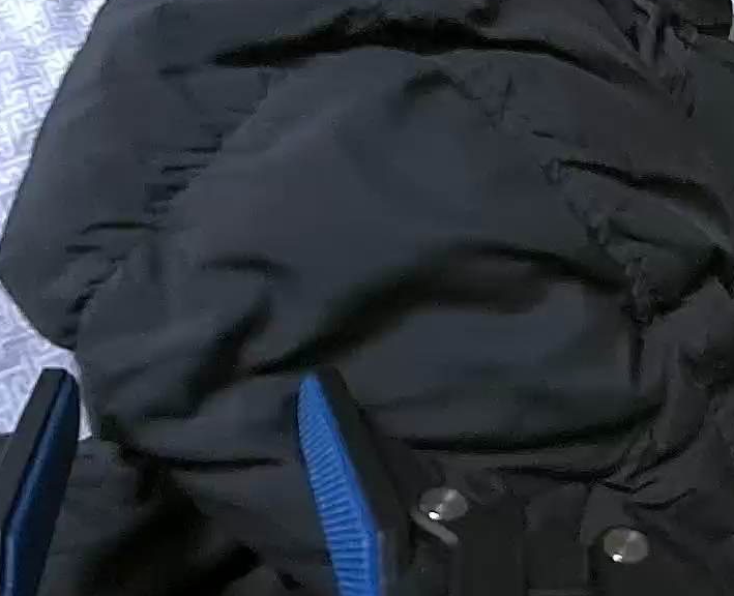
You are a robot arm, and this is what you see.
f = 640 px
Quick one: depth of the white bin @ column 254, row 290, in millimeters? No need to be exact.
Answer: I don't see any white bin in this image.
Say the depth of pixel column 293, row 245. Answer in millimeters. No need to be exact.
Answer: 124 millimetres.
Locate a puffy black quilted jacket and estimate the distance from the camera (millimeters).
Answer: column 448, row 164, 137 millimetres
